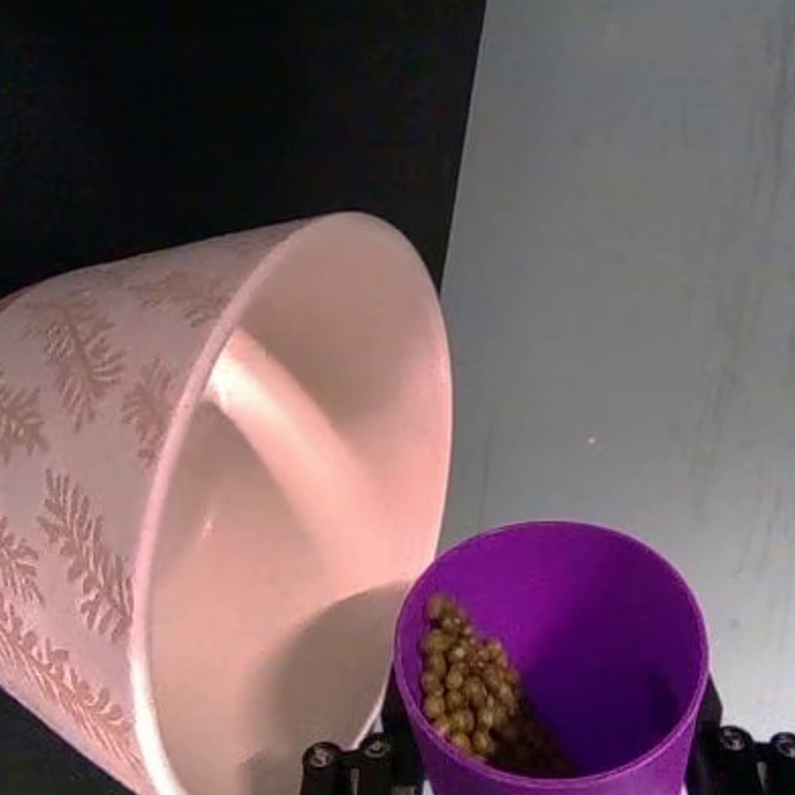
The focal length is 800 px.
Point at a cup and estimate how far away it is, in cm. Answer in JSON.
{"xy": [171, 471], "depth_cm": 12.0}
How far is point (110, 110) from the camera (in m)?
0.20
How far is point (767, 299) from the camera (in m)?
0.66
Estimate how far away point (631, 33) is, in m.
0.71
